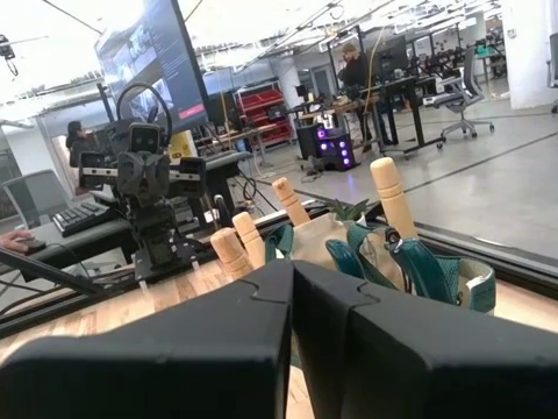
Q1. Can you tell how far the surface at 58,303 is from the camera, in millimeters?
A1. About 721mm

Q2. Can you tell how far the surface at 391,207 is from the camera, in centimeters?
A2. About 28.7cm

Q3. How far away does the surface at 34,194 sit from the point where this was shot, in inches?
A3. About 131.0in

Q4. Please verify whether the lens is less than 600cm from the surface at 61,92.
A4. Yes

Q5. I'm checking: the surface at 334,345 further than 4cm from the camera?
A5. Yes

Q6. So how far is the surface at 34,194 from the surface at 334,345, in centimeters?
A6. About 396.8cm

